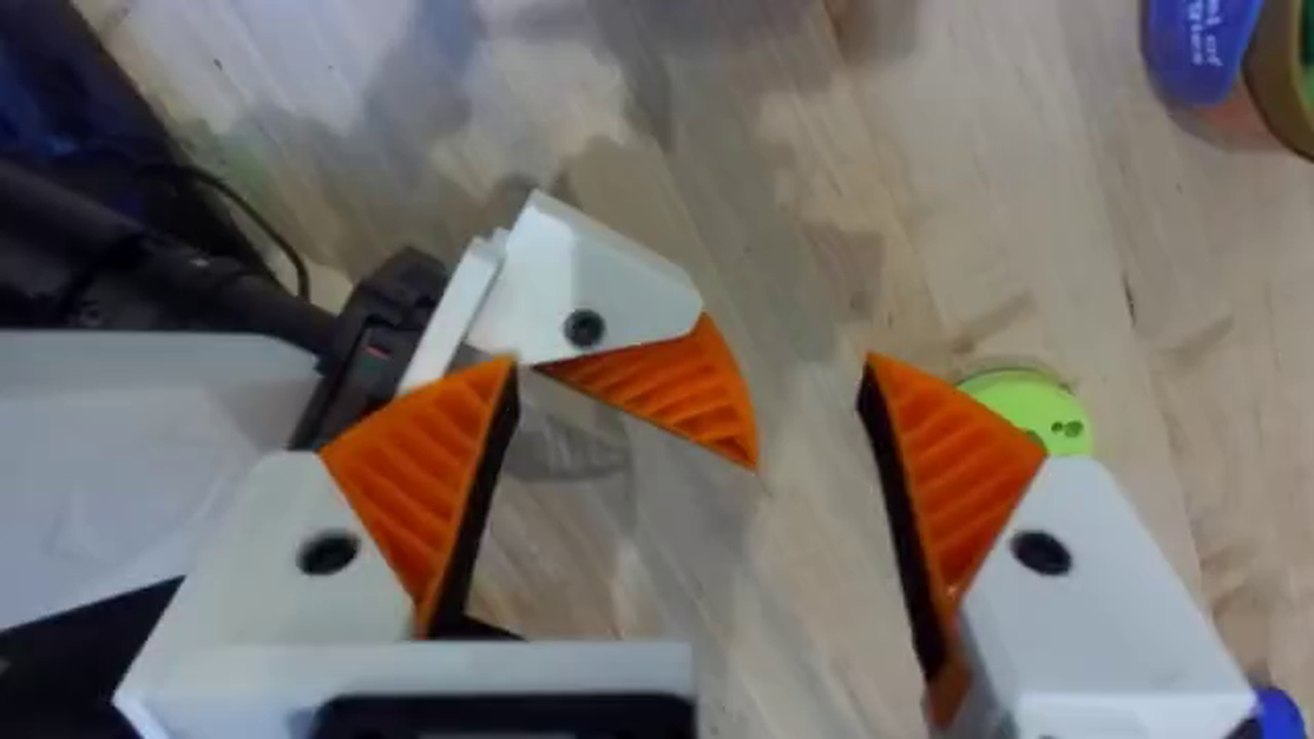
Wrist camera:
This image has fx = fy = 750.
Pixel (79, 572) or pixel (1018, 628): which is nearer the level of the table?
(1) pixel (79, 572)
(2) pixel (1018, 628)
(1)
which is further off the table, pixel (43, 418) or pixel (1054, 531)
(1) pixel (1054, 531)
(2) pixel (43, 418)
(1)
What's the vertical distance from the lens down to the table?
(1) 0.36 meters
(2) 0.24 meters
(1)
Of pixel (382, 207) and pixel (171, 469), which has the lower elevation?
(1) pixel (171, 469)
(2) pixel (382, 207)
(2)
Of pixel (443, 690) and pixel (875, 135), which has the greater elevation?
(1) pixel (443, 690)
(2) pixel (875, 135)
(1)
